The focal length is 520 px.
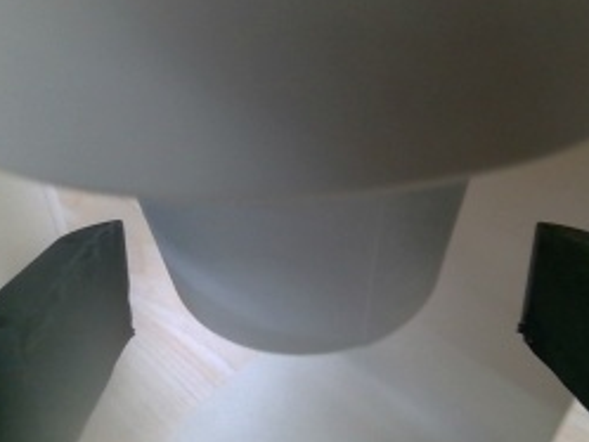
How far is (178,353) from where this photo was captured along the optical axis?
0.229 m

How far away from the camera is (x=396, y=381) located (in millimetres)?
201

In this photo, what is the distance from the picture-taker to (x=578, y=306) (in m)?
0.083

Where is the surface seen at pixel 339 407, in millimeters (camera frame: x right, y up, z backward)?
(17, -71, -195)

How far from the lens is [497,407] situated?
195 millimetres

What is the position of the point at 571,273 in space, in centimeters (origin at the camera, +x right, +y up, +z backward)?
(4.5, -0.8, -8.5)

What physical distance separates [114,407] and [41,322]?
16.2 cm

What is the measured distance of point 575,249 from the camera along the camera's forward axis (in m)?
0.084

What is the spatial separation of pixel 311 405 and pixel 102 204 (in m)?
0.192

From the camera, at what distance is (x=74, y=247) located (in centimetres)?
8.2

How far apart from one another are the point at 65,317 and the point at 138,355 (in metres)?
0.168

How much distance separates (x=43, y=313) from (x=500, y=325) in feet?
0.656

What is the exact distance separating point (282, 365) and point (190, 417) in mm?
41

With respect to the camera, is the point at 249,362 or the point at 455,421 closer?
the point at 455,421

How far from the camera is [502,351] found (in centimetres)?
21.5

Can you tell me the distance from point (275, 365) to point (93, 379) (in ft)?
0.456

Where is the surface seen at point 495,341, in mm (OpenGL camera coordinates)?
(84, -51, -218)

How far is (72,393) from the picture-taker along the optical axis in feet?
0.236

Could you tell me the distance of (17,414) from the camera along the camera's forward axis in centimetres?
6.2
